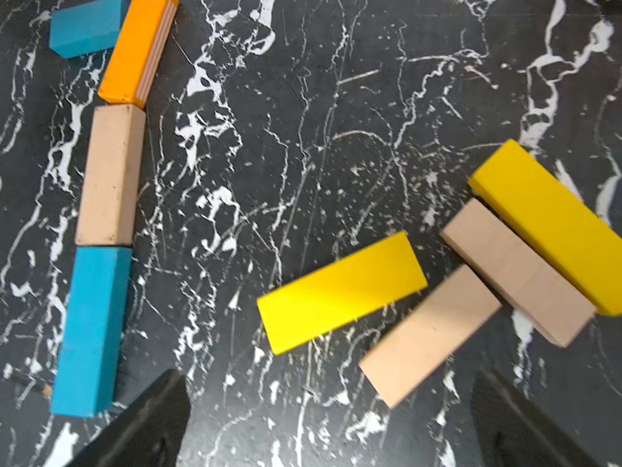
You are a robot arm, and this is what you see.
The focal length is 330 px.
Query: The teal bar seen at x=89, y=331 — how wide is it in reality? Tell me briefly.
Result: Best guess: 34 millimeters.
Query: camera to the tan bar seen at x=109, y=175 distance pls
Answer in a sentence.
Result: Its depth is about 219 millimeters.
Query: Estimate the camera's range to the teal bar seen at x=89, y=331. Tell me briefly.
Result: Around 199 millimeters.
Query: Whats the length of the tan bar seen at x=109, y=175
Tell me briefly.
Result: 89 millimeters.
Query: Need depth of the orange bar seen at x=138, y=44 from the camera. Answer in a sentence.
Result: Its depth is about 239 millimeters.
